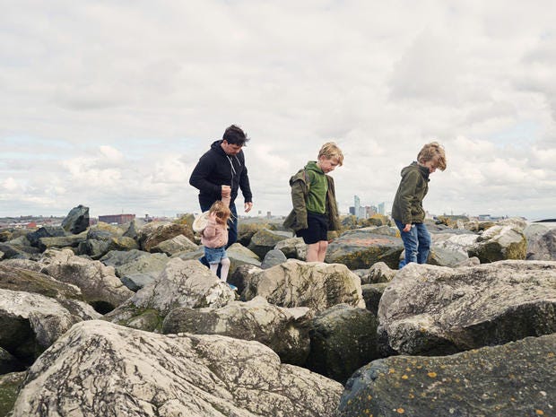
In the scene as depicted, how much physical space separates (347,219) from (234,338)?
3812 centimetres

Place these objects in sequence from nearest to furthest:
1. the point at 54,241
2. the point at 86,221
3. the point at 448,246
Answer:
the point at 448,246 < the point at 54,241 < the point at 86,221

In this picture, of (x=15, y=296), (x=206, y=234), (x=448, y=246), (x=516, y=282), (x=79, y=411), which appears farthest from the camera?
(x=448, y=246)

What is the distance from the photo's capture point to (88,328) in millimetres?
3062

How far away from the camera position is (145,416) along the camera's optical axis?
254 cm

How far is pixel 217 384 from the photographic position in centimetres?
324

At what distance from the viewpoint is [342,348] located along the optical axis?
15.3 feet

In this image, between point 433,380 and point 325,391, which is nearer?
point 433,380

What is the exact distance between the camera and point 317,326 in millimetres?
4887

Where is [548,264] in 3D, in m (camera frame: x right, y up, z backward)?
(3.12, -0.64, -4.92)

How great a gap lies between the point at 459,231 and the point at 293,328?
16043 mm

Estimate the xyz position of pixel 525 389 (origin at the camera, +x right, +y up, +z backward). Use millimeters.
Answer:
(1496, -1093, -2570)

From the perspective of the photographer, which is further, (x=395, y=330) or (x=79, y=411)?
(x=395, y=330)

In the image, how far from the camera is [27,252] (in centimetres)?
2133

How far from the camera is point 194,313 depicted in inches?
175

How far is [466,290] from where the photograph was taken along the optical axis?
444 cm

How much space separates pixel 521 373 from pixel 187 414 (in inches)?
83.2

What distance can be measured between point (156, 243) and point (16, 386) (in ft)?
48.7

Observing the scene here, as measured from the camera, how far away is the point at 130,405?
257 cm

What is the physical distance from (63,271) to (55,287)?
1909 mm

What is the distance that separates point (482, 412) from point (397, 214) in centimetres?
654

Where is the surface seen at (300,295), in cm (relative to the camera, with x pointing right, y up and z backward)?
(35, -134, -655)
